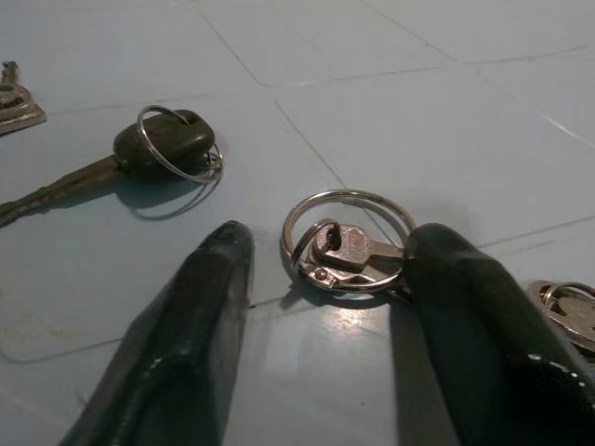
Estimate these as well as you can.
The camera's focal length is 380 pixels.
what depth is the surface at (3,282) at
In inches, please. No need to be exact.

4 in

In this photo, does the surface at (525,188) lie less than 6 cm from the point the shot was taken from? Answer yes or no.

No

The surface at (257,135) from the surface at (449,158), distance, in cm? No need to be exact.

8 cm

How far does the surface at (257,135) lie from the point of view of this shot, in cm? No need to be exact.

15 cm

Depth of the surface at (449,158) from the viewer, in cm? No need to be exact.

15 cm

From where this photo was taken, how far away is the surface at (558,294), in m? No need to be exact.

0.11 m

